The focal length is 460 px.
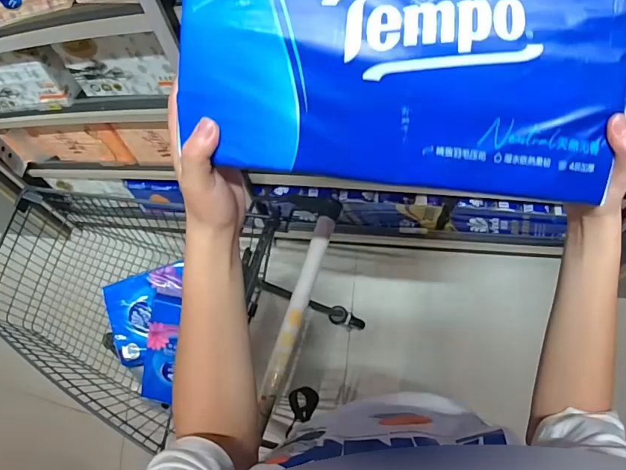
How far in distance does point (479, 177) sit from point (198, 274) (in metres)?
0.24

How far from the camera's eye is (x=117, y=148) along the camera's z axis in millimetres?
1255

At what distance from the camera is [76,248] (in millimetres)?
1200

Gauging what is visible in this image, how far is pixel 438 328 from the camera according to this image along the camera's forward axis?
1452 mm

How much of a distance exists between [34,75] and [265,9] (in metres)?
1.02

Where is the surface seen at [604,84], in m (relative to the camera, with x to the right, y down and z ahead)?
(0.200, -0.103, 0.258)

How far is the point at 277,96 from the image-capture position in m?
0.30

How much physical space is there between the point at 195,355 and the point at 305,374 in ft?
3.83

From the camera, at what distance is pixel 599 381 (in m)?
0.37

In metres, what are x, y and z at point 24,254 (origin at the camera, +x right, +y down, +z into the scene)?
(-0.754, 0.055, 1.032)

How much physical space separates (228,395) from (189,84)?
0.28 metres

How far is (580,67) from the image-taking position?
0.845ft

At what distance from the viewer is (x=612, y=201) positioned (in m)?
0.30

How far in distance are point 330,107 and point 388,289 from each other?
1.32 m

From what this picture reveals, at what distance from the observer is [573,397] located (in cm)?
38.3

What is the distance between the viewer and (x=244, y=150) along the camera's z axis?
32.0 centimetres

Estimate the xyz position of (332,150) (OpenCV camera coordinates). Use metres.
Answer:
(0.013, -0.057, 0.310)
